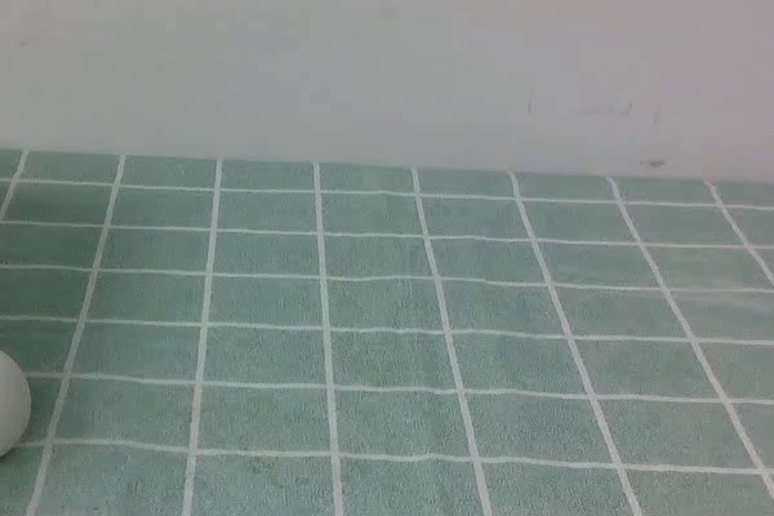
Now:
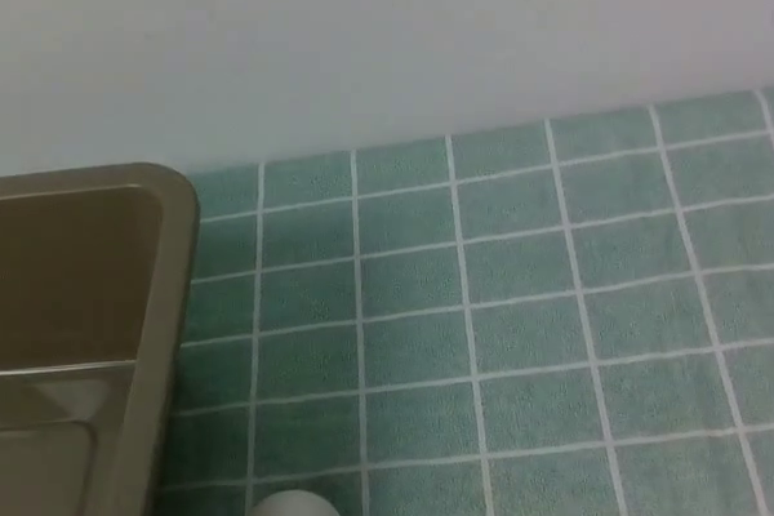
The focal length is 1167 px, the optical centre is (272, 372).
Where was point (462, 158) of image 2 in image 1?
[230, 175]
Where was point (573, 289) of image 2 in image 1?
[317, 275]
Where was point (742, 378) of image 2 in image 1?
[467, 355]
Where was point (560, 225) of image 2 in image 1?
[314, 231]
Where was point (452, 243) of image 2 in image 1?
[205, 229]
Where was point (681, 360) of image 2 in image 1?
[412, 336]
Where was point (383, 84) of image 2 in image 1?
[165, 86]
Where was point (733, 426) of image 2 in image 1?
[453, 388]
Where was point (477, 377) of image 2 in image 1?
[207, 324]
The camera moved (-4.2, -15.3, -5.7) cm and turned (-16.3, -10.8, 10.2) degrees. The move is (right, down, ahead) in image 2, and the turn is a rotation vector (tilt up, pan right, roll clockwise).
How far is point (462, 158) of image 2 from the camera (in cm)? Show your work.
Match in image 1: (230, 175)
Lens distortion: small
Without the rotation = (230, 175) rotated by (16.3, 10.8, -10.2) degrees = (388, -205)
Shift in y = -205 − 158 = -363 px
Pixels from centre = -205 − 372 = -577 px
Depth = (focal length × move down − pixels from centre × move ahead) ÷ shift = (1167 × (-15.3) − (-577) × (-5.7)) ÷ (-363) = (-17855.1 − 3288.9) ÷ (-363) = -21144 ÷ (-363) = 58.2 cm
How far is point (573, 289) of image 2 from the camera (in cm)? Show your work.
Match in image 1: (317, 275)
Lens distortion: small
Without the rotation = (317, 275) rotated by (16.3, 10.8, -10.2) degrees = (502, -112)
Shift in y = -112 − 289 = -401 px
Pixels from centre = -112 − 372 = -484 px
Depth = (focal length × move down − pixels from centre × move ahead) ÷ shift = (1167 × (-15.3) − (-484) × (-5.7)) ÷ (-401) = (-17855.1 − 2758.8) ÷ (-401) = -20613.9 ÷ (-401) = 51.4 cm
